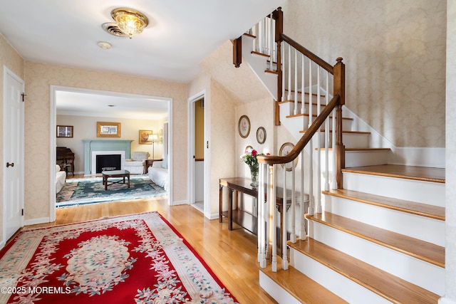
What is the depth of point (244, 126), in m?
3.854
